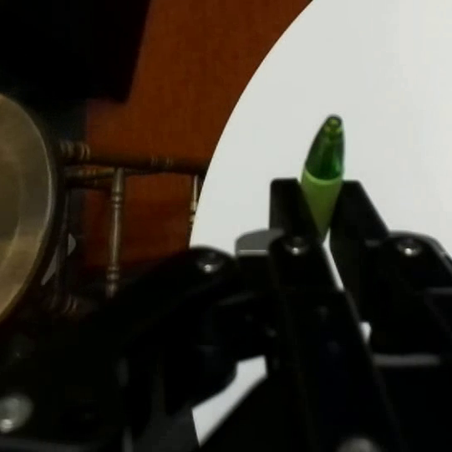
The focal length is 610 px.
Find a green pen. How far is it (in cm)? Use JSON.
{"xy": [322, 166], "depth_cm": 15.7}
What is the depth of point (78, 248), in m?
1.378
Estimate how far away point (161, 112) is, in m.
1.410
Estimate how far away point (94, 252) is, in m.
1.354
